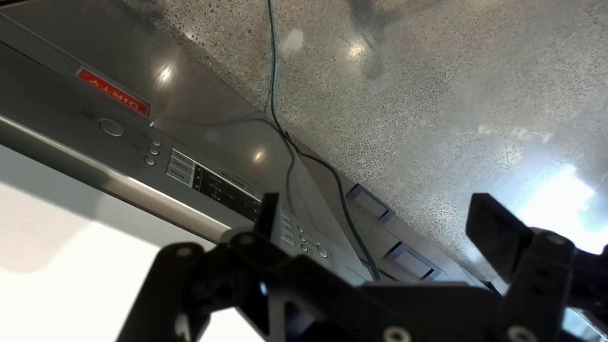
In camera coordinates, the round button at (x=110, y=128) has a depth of 0.324m.
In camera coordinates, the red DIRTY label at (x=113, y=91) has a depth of 0.390m.
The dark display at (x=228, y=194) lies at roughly 0.400m from the camera.
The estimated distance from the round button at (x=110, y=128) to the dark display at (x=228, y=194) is 0.137m.
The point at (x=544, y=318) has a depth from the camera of 0.073m.
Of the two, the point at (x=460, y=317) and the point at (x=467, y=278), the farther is the point at (x=467, y=278).
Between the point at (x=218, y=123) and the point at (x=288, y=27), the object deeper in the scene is the point at (x=288, y=27).
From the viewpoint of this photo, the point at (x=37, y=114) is 0.269m away.
